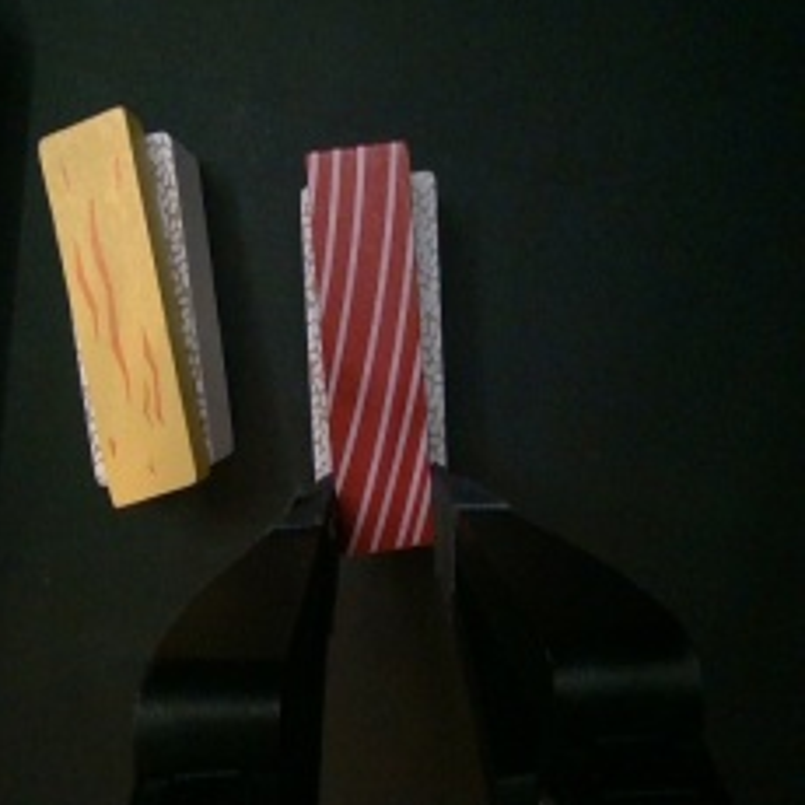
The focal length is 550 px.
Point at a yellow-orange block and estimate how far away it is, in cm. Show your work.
Pixel: (110, 243)
Edges: (75, 316), (165, 298)
Apparent size = √((165 - 75)² + (316 - 298)²) = 92 px
Real size ≈ 2.5 cm
Depth = focal length · real size / apparent size = 550 · 2.5 / 92 = 14.9 cm
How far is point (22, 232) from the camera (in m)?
0.178
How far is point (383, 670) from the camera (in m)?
0.171
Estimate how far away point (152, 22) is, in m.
0.167
